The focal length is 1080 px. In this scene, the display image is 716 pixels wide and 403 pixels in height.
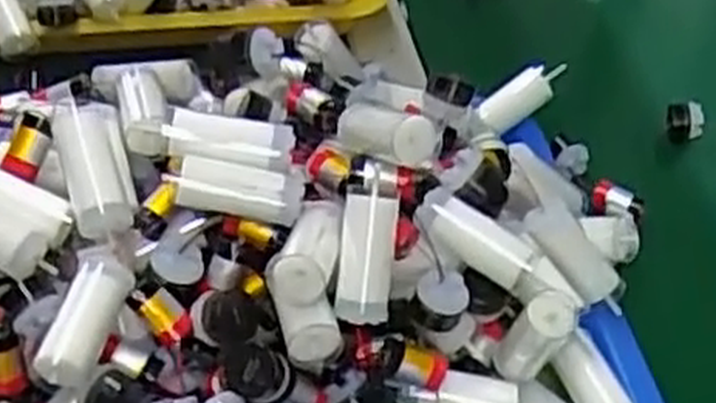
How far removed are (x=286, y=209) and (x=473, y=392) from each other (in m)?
0.11

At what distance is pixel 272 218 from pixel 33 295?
0.315ft

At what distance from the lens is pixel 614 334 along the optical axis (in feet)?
1.59

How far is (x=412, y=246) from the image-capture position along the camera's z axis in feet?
1.41

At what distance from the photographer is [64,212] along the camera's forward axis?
1.453 feet

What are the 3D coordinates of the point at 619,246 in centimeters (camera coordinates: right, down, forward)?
(11.9, 2.0, 48.8)

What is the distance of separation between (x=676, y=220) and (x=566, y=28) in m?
0.26

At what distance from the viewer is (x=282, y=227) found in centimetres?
43.3

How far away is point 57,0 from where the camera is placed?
62.8 centimetres

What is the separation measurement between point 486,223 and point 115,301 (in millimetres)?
149

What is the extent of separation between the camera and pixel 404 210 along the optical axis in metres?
0.42

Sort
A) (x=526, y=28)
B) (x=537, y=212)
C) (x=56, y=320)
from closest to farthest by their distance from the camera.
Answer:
1. (x=56, y=320)
2. (x=537, y=212)
3. (x=526, y=28)

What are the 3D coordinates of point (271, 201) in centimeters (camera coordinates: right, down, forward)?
(-3.4, 0.0, 42.5)

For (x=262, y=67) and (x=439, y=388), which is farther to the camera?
(x=262, y=67)

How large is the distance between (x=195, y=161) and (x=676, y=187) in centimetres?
35.7

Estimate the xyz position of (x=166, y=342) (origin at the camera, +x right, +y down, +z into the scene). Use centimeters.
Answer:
(-7.5, 5.5, 42.1)

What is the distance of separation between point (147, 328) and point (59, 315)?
0.04 m

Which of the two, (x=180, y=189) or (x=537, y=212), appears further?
(x=537, y=212)

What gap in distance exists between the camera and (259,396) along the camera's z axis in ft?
1.35

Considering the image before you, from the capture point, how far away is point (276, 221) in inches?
16.91

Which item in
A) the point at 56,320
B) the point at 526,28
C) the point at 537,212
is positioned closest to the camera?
the point at 56,320

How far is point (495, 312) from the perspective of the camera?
44.8cm

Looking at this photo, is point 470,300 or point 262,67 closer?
point 470,300
